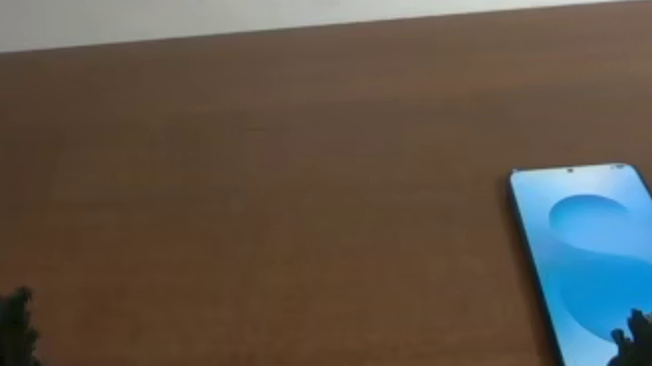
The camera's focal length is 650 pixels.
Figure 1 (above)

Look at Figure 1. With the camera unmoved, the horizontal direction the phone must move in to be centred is left.
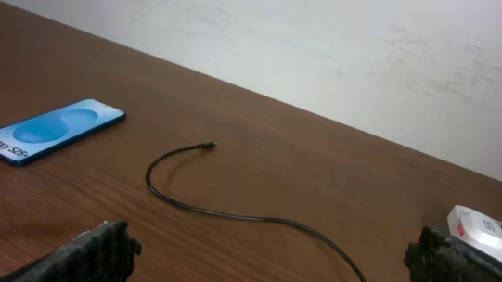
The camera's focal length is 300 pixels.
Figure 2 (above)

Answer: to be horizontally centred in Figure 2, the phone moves right.
